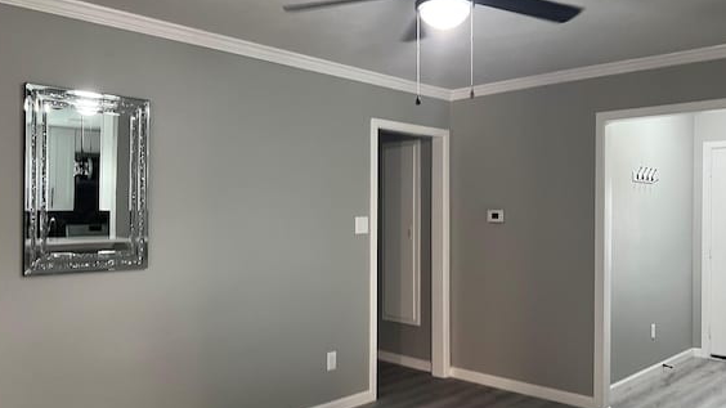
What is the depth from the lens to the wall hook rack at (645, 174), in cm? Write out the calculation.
Edge pixels: (632, 175), (658, 175)
Real size parallel to the image plane ≈ 22.3 cm
Size in pixels = 658 − 632 = 26 px
Focal length ≈ 620 px
Distance from the camera = focal length × real size / size in pixels = 620 × 22.3 / 26 = 531.8 cm
